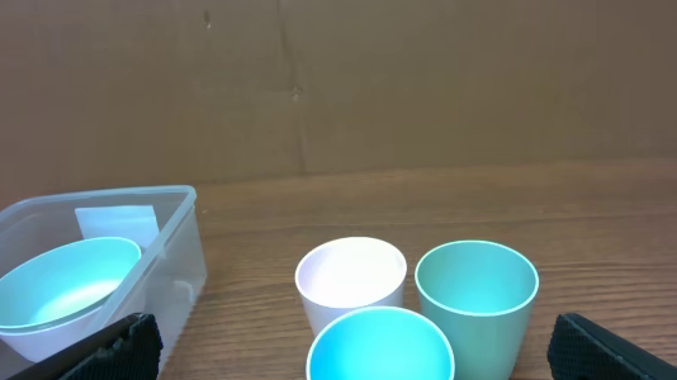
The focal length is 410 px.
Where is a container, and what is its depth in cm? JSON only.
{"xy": [145, 214], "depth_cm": 40.3}
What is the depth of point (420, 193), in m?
0.553
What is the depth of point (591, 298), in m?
0.350
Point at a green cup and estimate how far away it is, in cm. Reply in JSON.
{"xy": [474, 276], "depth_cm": 30.6}
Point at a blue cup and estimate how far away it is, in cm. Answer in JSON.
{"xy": [382, 355], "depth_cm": 25.2}
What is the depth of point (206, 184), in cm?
64.8
